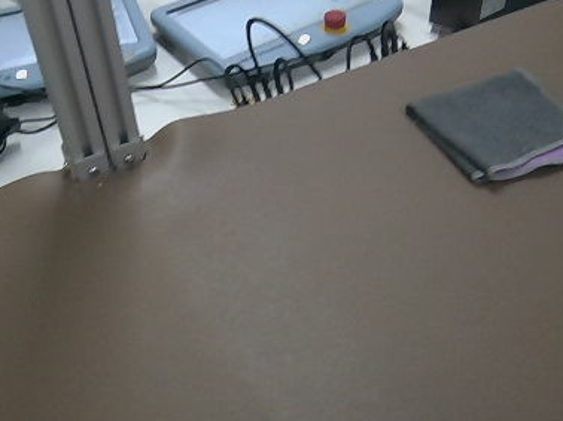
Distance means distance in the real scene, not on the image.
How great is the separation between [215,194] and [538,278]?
0.772 feet

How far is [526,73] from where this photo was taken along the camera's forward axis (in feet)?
1.969

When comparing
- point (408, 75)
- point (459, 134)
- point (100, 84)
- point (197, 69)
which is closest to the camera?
point (100, 84)

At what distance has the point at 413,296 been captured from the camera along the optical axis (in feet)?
1.516

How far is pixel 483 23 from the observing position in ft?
2.160

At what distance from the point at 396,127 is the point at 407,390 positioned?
0.766 ft

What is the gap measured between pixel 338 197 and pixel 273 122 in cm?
10.0

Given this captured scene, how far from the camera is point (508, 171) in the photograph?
53.3cm

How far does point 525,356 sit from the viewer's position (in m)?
0.431

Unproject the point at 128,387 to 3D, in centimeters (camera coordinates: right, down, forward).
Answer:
(-9.4, 11.0, 42.3)

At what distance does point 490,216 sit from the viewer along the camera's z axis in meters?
0.505

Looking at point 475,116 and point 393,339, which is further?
point 475,116

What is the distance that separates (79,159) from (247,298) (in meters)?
0.182

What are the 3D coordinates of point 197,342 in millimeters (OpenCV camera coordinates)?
(-54, 85, 443)

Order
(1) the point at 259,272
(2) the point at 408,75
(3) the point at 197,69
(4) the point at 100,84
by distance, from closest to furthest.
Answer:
(1) the point at 259,272
(4) the point at 100,84
(2) the point at 408,75
(3) the point at 197,69

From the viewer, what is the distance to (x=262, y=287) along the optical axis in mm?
470

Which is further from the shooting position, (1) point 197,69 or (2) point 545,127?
(1) point 197,69

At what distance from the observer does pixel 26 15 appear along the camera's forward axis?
0.458 metres

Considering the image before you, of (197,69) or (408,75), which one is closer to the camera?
(408,75)

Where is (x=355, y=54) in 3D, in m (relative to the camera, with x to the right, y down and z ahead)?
(0.081, -0.172, 0.769)

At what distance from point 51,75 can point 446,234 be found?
0.303 meters

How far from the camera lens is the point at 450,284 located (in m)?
0.468

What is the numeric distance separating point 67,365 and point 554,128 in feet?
1.330
